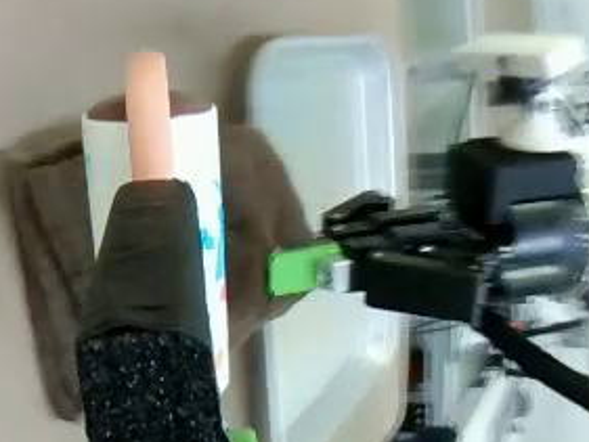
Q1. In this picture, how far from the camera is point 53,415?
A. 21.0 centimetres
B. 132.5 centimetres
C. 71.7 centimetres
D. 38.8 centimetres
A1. D

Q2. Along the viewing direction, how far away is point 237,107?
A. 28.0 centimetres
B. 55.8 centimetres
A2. B

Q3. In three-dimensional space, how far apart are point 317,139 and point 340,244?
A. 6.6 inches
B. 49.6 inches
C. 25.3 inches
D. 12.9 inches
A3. D

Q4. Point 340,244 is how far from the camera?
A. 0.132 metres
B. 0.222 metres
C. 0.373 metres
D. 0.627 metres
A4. C

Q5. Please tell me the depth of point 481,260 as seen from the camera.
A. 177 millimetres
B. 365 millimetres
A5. B

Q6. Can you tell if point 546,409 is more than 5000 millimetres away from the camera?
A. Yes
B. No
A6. B

